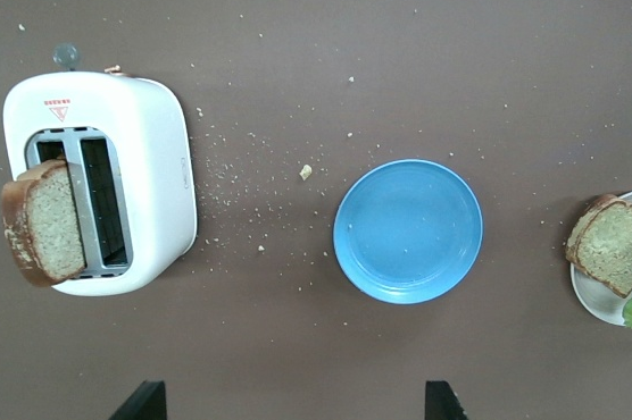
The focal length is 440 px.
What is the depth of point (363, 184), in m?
0.572
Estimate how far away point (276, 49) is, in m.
0.547
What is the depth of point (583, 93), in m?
0.566
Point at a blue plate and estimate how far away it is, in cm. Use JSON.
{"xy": [408, 224], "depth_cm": 59.6}
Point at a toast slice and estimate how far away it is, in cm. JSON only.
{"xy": [42, 235], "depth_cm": 37.9}
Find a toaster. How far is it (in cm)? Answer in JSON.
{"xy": [115, 125], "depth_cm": 41.0}
